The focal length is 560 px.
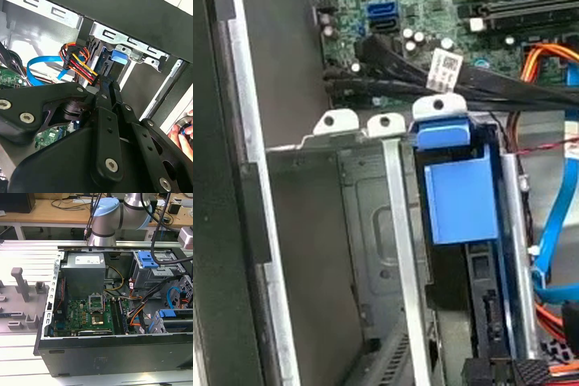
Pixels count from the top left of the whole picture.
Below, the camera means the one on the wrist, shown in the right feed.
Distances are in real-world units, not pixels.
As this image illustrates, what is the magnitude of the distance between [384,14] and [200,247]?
7.19 inches

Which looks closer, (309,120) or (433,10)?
(309,120)

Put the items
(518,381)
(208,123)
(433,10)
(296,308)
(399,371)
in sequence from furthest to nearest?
(433,10)
(399,371)
(296,308)
(208,123)
(518,381)

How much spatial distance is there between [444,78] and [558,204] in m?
0.081

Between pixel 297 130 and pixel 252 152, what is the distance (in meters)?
0.084

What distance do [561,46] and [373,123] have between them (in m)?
0.133

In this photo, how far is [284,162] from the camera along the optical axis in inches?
9.73

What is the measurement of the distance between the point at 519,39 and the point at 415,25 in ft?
0.197

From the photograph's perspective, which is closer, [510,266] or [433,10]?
[510,266]

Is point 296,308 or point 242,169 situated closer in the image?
point 242,169

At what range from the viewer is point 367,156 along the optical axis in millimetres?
341

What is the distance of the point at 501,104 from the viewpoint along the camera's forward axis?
251 mm

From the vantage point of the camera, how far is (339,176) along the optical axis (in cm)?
34.4

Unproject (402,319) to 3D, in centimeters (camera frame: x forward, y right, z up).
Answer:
(34.1, 1.1, -7.7)

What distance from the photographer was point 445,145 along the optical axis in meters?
0.174

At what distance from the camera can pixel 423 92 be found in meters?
0.257

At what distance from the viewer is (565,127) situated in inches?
10.27

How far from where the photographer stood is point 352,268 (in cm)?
34.3

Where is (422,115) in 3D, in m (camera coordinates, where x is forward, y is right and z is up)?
(0.177, 0.012, 0.025)

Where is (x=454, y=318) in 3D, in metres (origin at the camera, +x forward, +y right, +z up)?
(0.188, 0.023, -0.042)

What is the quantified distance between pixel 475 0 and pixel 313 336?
195mm

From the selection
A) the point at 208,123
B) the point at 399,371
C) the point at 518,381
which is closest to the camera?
the point at 518,381

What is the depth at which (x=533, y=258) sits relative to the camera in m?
0.257
